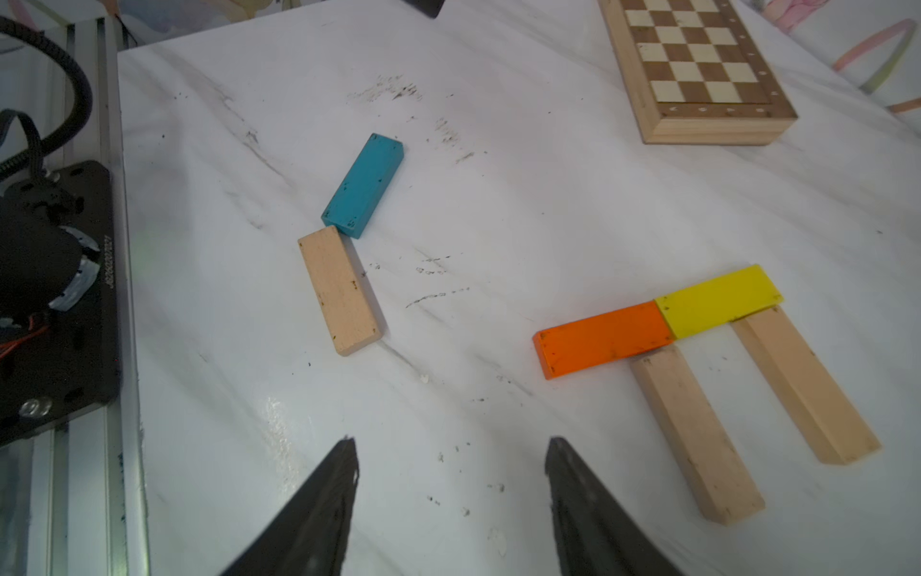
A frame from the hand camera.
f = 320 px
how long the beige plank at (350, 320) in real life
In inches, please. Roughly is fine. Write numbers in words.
four inches

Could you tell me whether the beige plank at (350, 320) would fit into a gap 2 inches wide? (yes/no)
yes

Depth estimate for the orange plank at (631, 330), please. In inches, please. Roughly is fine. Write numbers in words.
nine inches

